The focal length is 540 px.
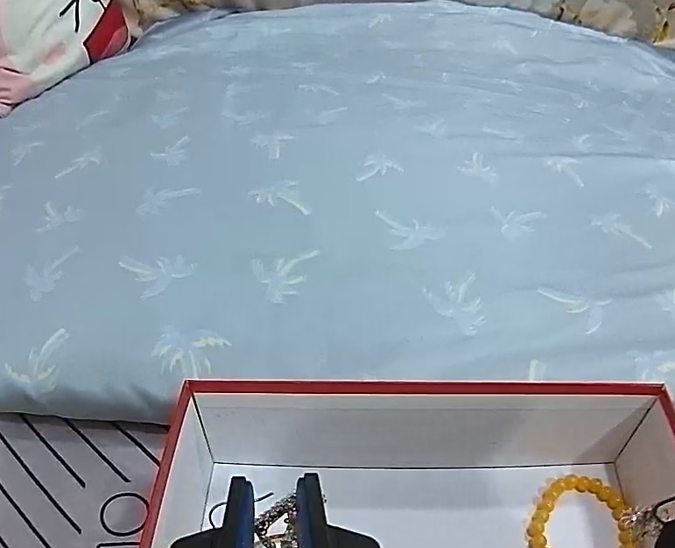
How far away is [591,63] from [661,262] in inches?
21.33

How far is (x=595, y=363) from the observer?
10.71 inches

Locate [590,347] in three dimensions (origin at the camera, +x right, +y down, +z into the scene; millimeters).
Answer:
(146, 37, 283)

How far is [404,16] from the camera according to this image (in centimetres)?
82.9

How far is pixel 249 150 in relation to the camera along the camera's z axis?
0.458 meters

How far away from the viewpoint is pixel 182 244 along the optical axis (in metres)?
0.346

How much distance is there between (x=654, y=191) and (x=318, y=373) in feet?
1.255

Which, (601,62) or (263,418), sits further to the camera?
(601,62)

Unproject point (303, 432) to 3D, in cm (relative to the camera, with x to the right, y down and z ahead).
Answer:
(-1.5, 7.3, 23.9)

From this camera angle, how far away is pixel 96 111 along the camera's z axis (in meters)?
0.552

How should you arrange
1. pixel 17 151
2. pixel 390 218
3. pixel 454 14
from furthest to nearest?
1. pixel 454 14
2. pixel 17 151
3. pixel 390 218

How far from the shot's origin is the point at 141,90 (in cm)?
59.9

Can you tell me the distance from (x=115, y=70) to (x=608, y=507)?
760 millimetres

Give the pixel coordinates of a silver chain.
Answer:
(277, 541)

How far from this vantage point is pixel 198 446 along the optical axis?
23.3cm

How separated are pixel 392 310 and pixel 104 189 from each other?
0.260 metres

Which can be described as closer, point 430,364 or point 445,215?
point 430,364

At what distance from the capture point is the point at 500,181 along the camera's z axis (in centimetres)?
42.7
